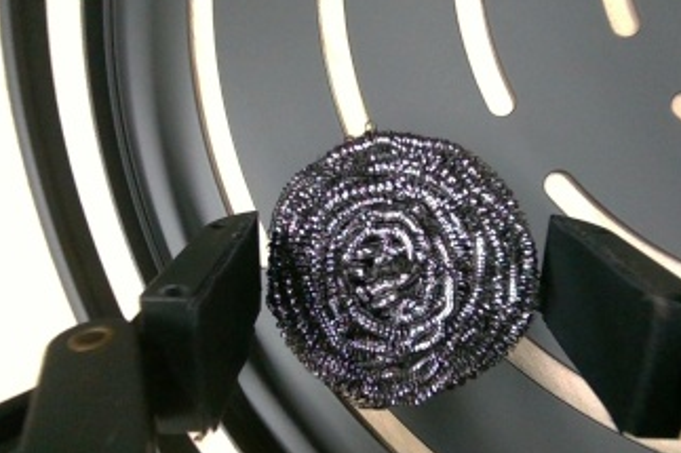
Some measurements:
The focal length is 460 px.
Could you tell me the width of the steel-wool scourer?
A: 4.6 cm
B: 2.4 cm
A

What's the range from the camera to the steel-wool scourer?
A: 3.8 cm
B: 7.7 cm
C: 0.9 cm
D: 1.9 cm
B

